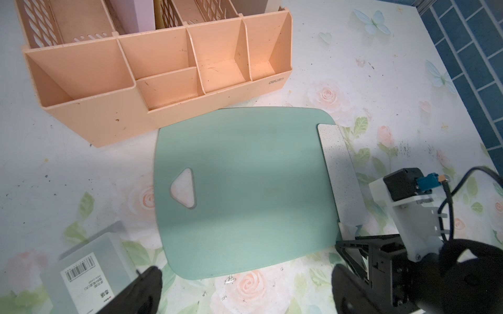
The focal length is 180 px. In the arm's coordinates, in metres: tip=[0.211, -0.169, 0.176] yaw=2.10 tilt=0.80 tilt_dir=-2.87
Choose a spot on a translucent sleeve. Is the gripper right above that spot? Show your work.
Translucent sleeve: at (89, 272)
Going straight down, the gripper lands at: (218, 235)
Error right in the picture ≈ -0.141 m
Error up in the picture ≈ -0.031 m
Picture right, in the arm's axes = (cos(yaw), sin(yaw)) = (cos(2.10), sin(2.10)) = (-0.505, 0.863)
Picture up, in the arm's axes = (-sin(yaw), cos(yaw)) = (-0.863, -0.505)
Move = error right · picture right + error up · picture up = -0.141 · (-0.505, 0.863) + (-0.031) · (-0.863, -0.505) = (0.098, -0.106) m
Goal = tip + move = (0.211, -0.169) + (0.098, -0.106) = (0.309, -0.275) m
Distance to move = √(0.098² + (-0.106)²) = 0.144 m
Lined up (within 0.02 m)? 0.144 ≥ 0.02, so no
